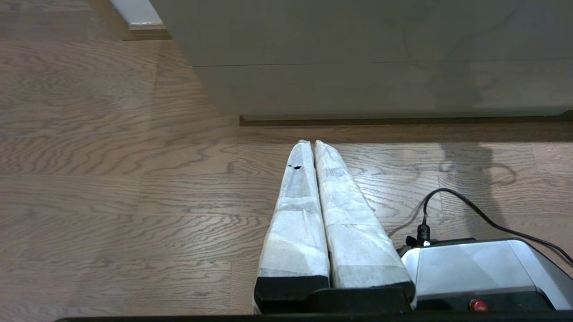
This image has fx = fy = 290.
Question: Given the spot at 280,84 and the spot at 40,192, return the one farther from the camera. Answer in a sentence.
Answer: The spot at 40,192, it's more distant.

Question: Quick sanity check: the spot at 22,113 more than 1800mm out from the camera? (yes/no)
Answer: No.

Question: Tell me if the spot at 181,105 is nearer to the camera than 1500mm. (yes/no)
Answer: Yes.

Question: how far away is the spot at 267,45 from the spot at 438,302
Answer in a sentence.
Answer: My estimate is 598mm.

